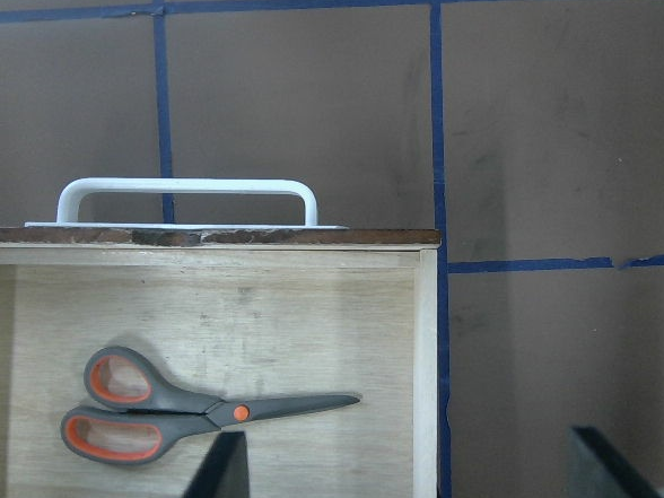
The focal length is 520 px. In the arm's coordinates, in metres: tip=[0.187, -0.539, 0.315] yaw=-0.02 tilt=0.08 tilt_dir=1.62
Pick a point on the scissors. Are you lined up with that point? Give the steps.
Scissors: pixel (156, 413)
Going straight down, the gripper lands at: (383, 327)
Gap right in the image ≈ -0.158 m
Gap up in the image ≈ -0.055 m
Image right, in the arm's axes = (cos(yaw), sin(yaw)) = (cos(-0.02), sin(-0.02)) = (1.000, -0.020)
Image up, in the arm's axes = (-sin(yaw), cos(yaw)) = (0.020, 1.000)
Move = gap right × image right + gap up × image up = -0.158 × (1.000, -0.020) + (-0.055) × (0.020, 1.000) = (-0.159, -0.052) m
Target = tip + move = (0.187, -0.539) + (-0.159, -0.052) = (0.028, -0.591) m
Length of the move = √((-0.159)² + (-0.052)²) = 0.167 m
Lined up (within 0.02 m)? 0.167 ≥ 0.02, so no
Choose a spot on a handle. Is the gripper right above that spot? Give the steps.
Handle: pixel (102, 436)
Going straight down, the gripper lands at: (383, 327)
Gap right in the image ≈ -0.198 m
Gap up in the image ≈ -0.071 m
Image right, in the arm's axes = (cos(yaw), sin(yaw)) = (cos(-0.02), sin(-0.02)) = (1.000, -0.020)
Image up, in the arm's axes = (-sin(yaw), cos(yaw)) = (0.020, 1.000)
Move = gap right × image right + gap up × image up = -0.198 × (1.000, -0.020) + (-0.071) × (0.020, 1.000) = (-0.199, -0.067) m
Target = tip + move = (0.187, -0.539) + (-0.199, -0.067) = (-0.012, -0.606) m
Length of the move = √((-0.199)² + (-0.067)²) = 0.210 m
Lined up (within 0.02 m)? 0.210 ≥ 0.02, so no
